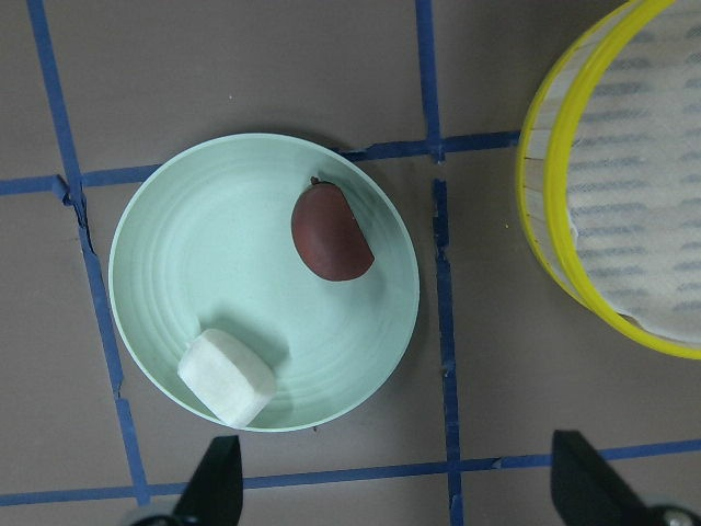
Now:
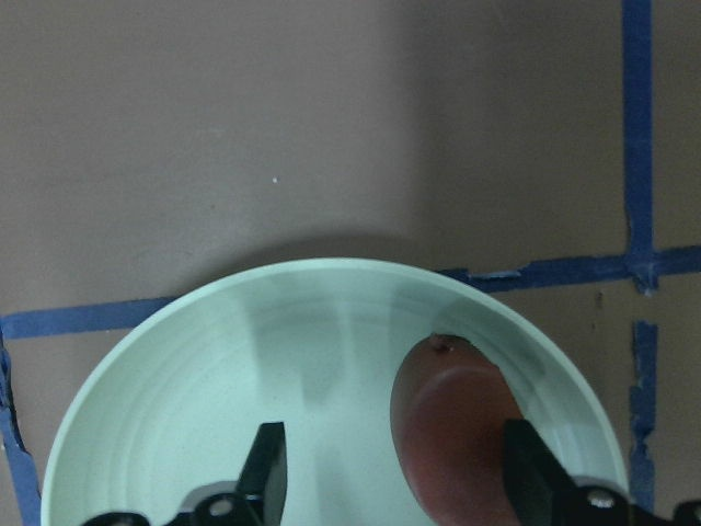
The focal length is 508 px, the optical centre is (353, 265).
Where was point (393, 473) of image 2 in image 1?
[300, 265]
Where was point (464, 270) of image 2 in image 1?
[337, 148]
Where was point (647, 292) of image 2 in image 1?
[439, 162]
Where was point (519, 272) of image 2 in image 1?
[366, 149]
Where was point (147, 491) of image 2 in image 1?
[163, 273]
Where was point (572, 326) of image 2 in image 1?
[398, 181]
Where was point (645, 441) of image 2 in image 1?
[443, 249]
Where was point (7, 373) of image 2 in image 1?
[84, 206]
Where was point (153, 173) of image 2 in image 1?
[165, 92]
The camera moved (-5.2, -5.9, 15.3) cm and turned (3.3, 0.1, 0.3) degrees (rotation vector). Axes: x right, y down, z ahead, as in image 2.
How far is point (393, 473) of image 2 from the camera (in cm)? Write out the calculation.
In image 1: (300, 265)
Lens distortion: small
With the camera's turn undone = (300, 265) rotated by (-3.3, -0.1, -0.3) degrees = (299, 295)
Parallax in y = 295 − 473 = -178 px
Pixels from centre = 295 − 265 = 30 px
Depth = (focal length × move down − pixels from centre × move ahead) ÷ parallax = (508 × (-5.9) − 30 × 15.3) ÷ (-178) = (-2997.2 − 459) ÷ (-178) = -3456.2 ÷ (-178) = 19.4 cm
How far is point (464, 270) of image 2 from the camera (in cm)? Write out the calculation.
In image 1: (337, 148)
Lens distortion: small
With the camera's turn undone = (337, 148) rotated by (-3.3, -0.1, -0.3) degrees = (336, 179)
Parallax in x = 336 − 464 = -128 px
Pixels from centre = 336 − 353 = -17 px
Depth = (focal length × move right − pixels from centre × move ahead) ÷ parallax = (508 × (-5.2) − (-17) × 15.3) ÷ (-128) = (-2641.6 − (-260.1)) ÷ (-128) = -2381.5 ÷ (-128) = 18.6 cm
